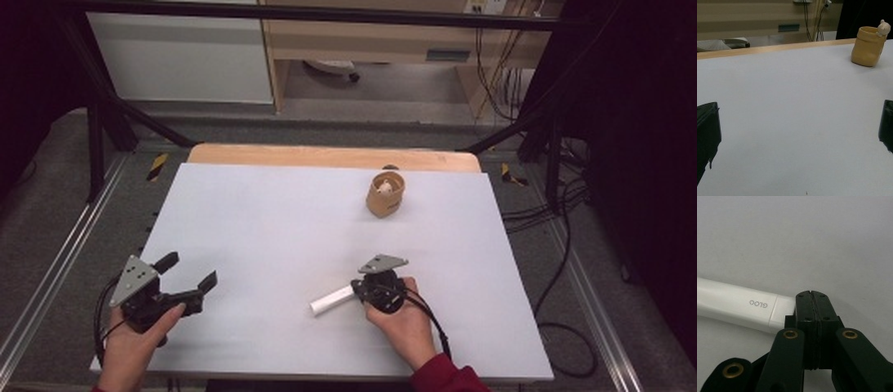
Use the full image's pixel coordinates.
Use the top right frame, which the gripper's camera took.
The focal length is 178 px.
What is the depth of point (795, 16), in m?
1.545
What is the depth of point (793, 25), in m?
1.584
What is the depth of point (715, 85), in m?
0.324
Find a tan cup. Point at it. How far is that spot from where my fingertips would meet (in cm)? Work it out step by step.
Where the fingertips would meet: pixel (796, 109), depth ≈ 11.4 cm
Tan cup: pixel (867, 46), depth ≈ 41.2 cm
Forward = object depth - fingertip depth = 41.2 - 11.4 = 29.8 cm
Right of the fingertips ≈ 19.3 cm
Down from the fingertips ≈ -12.9 cm
Total distance = √(forward² + right² + down²) = √(29.8² + 19.3² + (-12.9)²) = 37.8 cm
